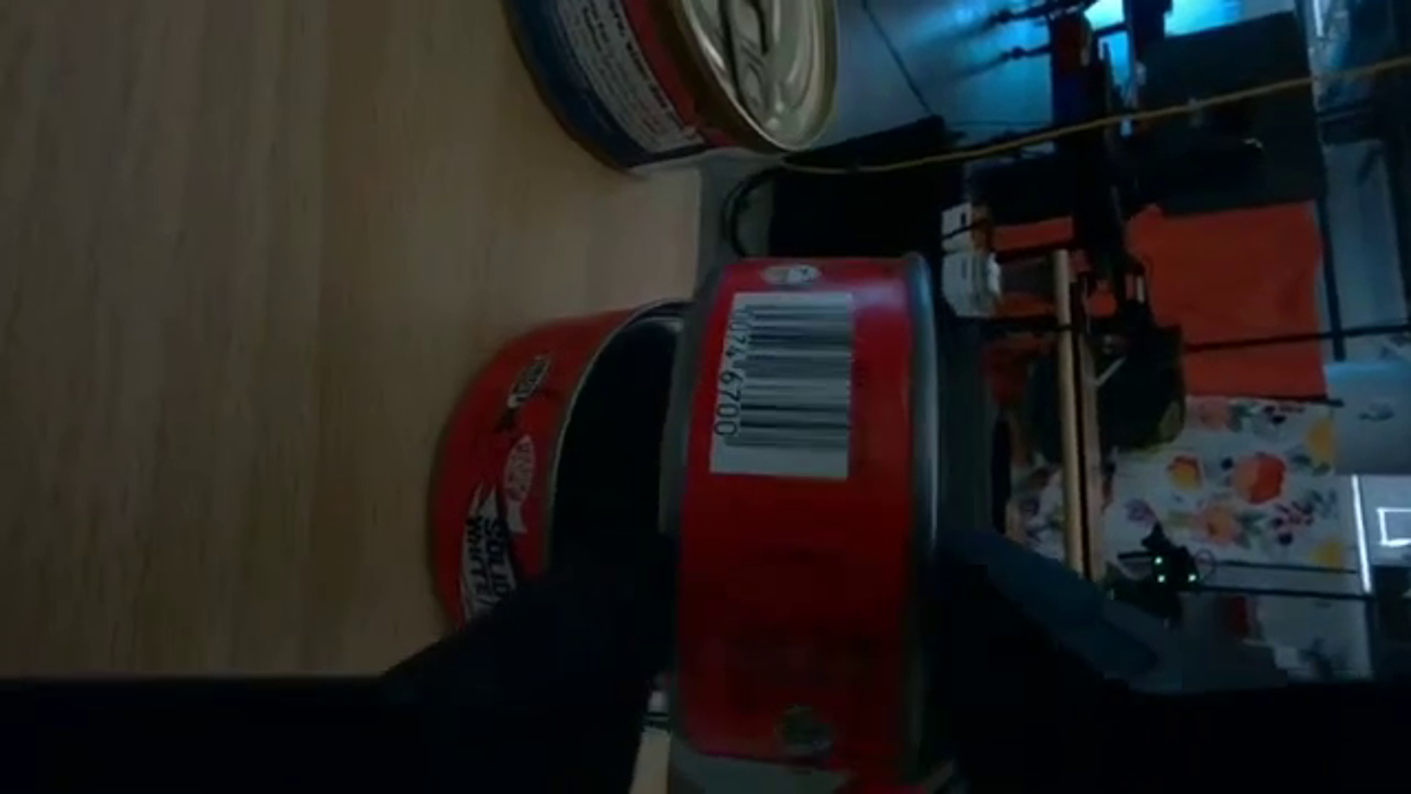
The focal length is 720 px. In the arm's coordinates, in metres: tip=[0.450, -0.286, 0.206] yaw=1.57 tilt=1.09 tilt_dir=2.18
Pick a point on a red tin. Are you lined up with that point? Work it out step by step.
Red tin: pixel (805, 486)
Going straight down, the gripper lands at: (484, 522)
Offset right in the image ≈ -0.020 m (measured in the arm's xy plane; from this camera angle, the point appears right of the landing spot)
Offset up in the image ≈ 0.004 m
Image right, in the arm's axes = (cos(yaw), sin(yaw)) = (cos(1.57), sin(1.57)) = (0.001, 1.000)
Image up, in the arm's axes = (-sin(yaw), cos(yaw)) = (-1.000, 0.001)
Move = offset right · image right + offset up · image up = -0.020 · (0.001, 1.000) + 0.004 · (-1.000, 0.001) = (-0.004, -0.020) m
Goal = tip + move = (0.450, -0.286) + (-0.004, -0.020) = (0.446, -0.306) m
Length of the move = √((-0.004)² + (-0.020)²) = 0.02040 m
Lined up (within 0.02 m)? 0.02040 ≥ 0.02, so no
